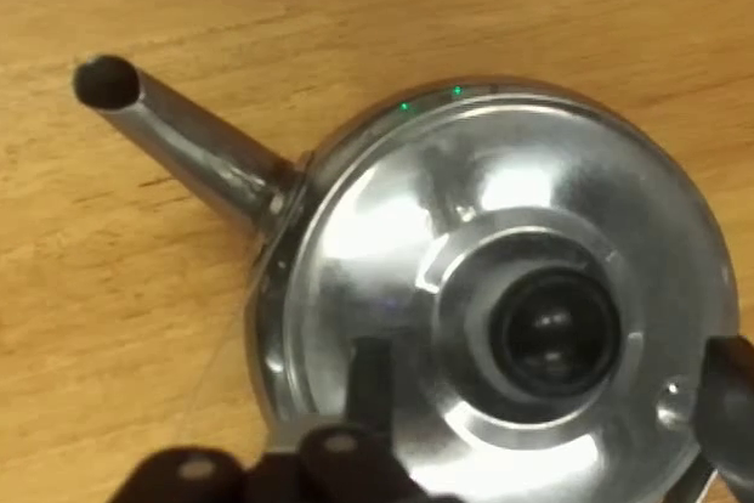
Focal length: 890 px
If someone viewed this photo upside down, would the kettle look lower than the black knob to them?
yes

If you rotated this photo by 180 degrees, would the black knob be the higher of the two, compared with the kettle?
yes

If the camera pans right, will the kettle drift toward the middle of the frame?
yes

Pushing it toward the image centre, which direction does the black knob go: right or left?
left

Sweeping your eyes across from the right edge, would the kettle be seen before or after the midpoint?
before

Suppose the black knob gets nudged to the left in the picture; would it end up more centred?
yes

